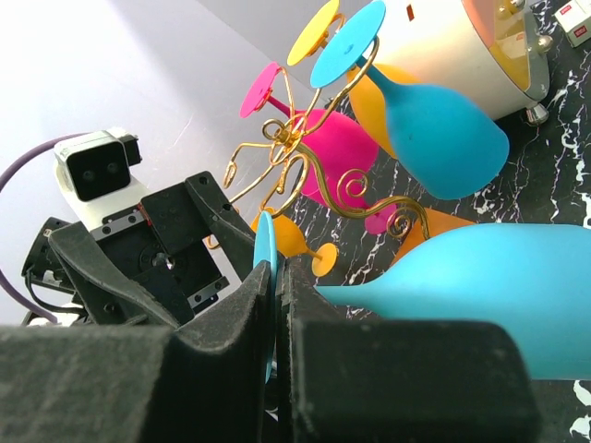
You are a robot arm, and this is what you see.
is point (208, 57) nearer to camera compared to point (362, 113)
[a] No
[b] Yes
[a]
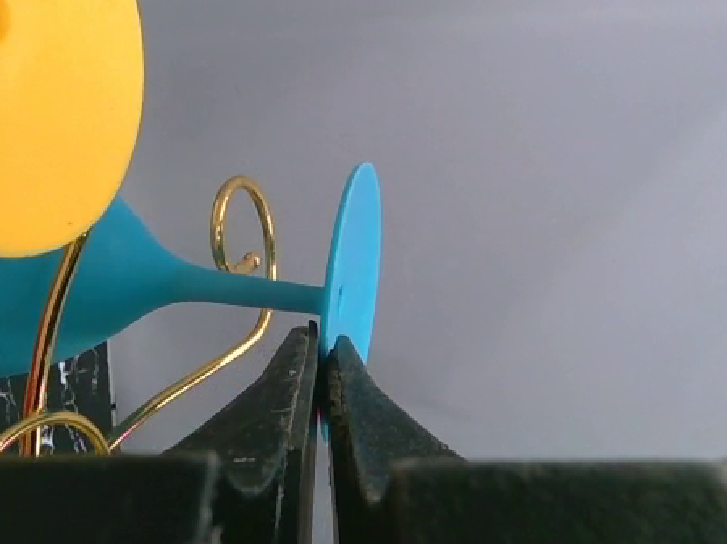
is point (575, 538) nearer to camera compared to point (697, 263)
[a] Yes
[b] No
[a]
